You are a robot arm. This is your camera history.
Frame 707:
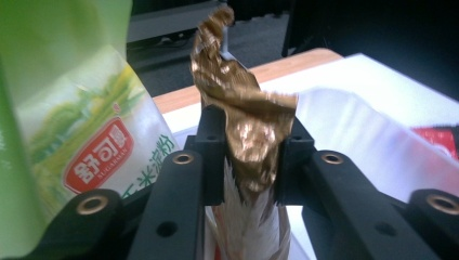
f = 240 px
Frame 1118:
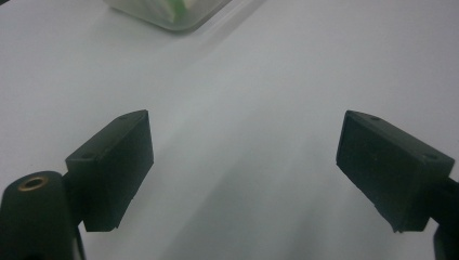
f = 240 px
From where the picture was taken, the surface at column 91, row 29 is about 0.24m away.
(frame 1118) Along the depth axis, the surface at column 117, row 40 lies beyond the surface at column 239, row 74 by 0.05m.
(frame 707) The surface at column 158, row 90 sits 1.52m from the camera.
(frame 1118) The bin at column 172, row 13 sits 0.19m from the camera.
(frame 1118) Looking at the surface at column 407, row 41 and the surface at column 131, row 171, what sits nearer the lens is the surface at column 131, row 171.
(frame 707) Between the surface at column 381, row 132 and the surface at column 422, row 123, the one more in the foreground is the surface at column 381, row 132.
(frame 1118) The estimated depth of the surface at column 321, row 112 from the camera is 0.15m.
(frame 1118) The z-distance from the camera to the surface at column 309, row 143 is 0.13m.
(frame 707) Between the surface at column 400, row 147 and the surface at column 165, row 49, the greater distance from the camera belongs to the surface at column 165, row 49.
